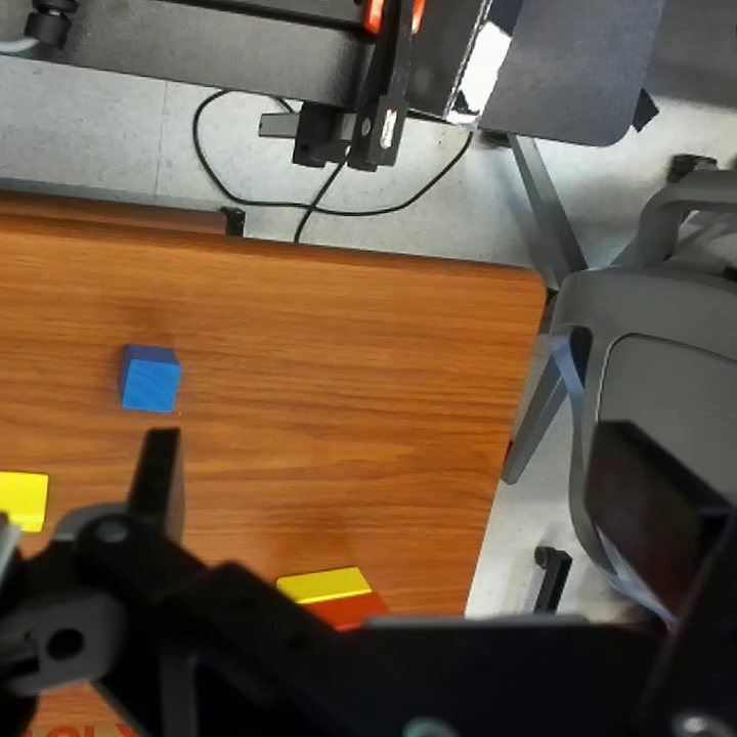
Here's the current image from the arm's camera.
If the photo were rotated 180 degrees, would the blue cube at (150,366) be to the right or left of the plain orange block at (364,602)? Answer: right
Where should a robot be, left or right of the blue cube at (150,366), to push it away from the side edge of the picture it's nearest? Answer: left
